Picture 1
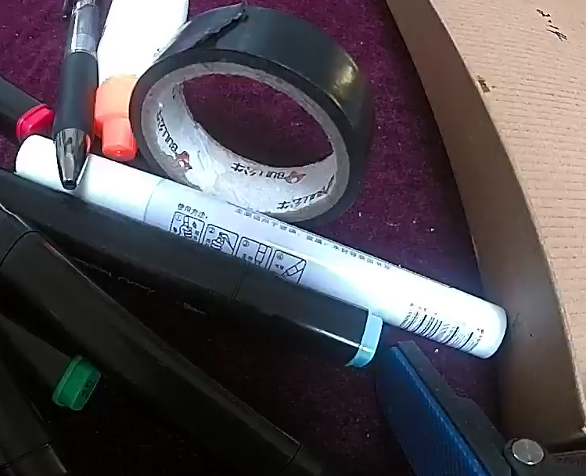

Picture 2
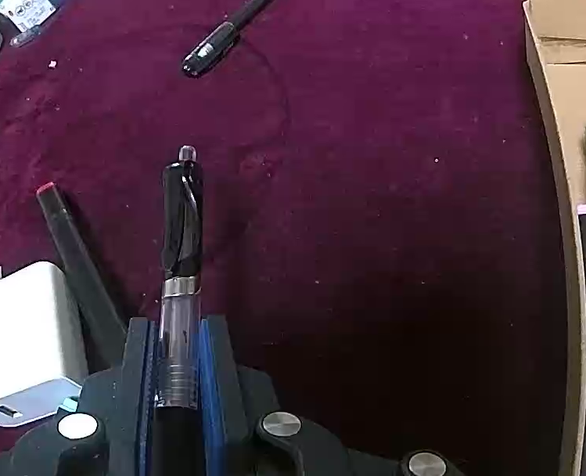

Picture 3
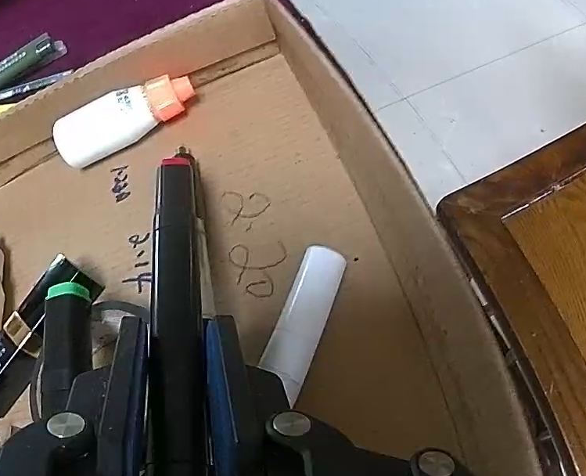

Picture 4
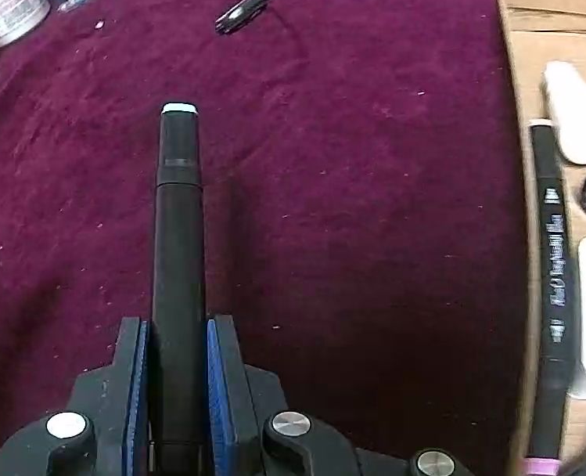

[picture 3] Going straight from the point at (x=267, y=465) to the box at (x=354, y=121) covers 11.3 cm.
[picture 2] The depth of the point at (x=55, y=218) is 20.6 cm.
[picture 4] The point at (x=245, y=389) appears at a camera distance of 9.2 cm.
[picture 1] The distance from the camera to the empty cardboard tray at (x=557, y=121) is 18.3 cm.
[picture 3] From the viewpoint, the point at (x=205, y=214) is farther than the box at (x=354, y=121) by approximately 3.1 cm.
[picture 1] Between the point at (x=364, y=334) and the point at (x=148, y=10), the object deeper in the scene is the point at (x=148, y=10).
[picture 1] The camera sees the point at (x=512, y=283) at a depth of 12.0 cm.
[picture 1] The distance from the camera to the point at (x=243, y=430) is 9.3 cm.
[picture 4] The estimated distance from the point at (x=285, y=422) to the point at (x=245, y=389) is 1.3 cm.
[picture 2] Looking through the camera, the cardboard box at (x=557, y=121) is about 14.7 cm away.
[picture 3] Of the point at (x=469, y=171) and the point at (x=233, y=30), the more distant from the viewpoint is the point at (x=469, y=171).
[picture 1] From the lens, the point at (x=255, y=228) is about 11.7 cm away.
